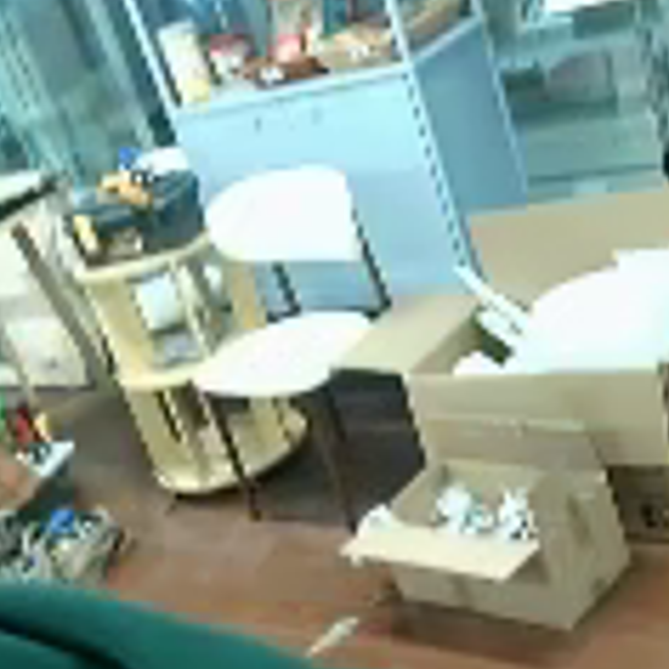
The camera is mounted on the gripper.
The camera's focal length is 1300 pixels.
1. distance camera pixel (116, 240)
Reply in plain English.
The distance between the lens and pixel (116, 240) is 412.2 centimetres.
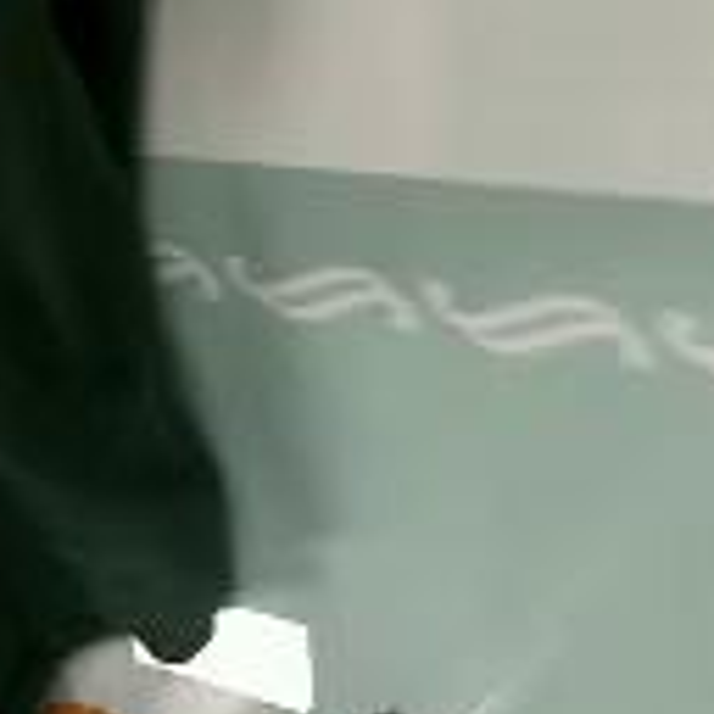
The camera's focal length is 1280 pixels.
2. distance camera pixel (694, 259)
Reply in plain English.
The distance between the lens and pixel (694, 259) is 18.0 centimetres.
